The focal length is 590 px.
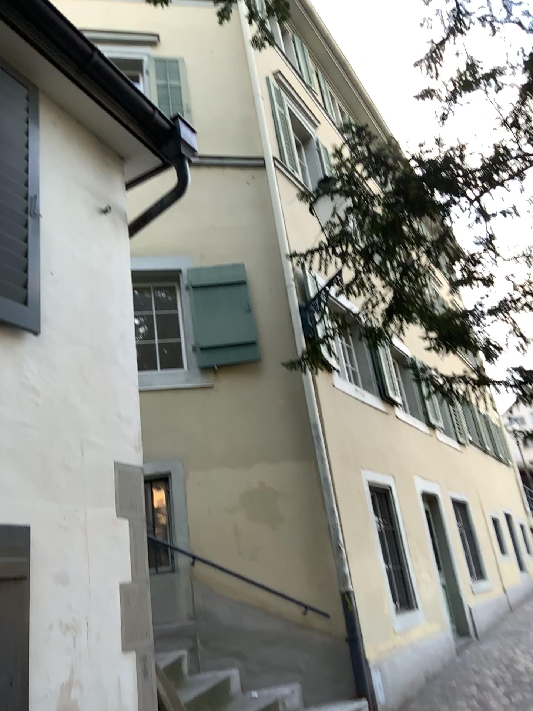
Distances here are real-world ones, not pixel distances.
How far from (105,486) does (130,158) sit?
7.85 ft

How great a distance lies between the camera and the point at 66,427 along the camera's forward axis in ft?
9.84

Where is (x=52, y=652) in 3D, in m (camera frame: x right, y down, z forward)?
(-0.91, 1.27, 2.52)

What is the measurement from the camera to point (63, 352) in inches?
124

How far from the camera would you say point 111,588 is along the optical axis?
294 cm

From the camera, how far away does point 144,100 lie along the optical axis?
4.03 meters

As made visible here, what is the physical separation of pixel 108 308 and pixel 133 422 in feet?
2.36

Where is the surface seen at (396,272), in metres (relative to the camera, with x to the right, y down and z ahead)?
(0.68, -0.42, 3.10)

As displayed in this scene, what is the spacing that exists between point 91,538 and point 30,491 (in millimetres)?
422

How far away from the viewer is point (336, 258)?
302 centimetres

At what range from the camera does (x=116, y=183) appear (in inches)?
164

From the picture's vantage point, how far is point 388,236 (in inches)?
122

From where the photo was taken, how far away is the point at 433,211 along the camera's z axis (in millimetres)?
3152

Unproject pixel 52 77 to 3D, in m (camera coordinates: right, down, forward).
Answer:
(-1.30, -1.67, 3.59)

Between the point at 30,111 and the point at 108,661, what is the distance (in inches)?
117

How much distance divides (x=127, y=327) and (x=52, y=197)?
0.87m

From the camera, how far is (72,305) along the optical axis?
10.9 ft
